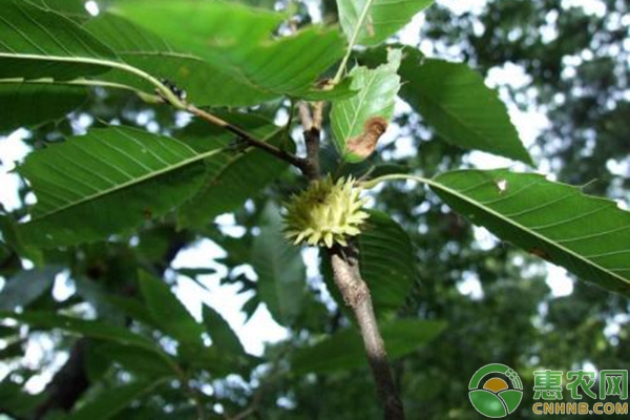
Operator: In this image, is the serrated green leaf @ (106, 184) over 200mm away from the camera? (yes/no)
Robot: yes
Operator: From where this photo was taken, how far away is point (615, 255) in millimetres? A rough figure will do.
Robot: approximately 357mm
Operator: Tell me the distance from the camera to point (507, 211). Report lengths in millimetres. A rough figure will do.
Robot: approximately 370mm
Operator: Which has the lower depth value, point (47, 166) or the tree branch @ (354, 282)?
Robot: the tree branch @ (354, 282)
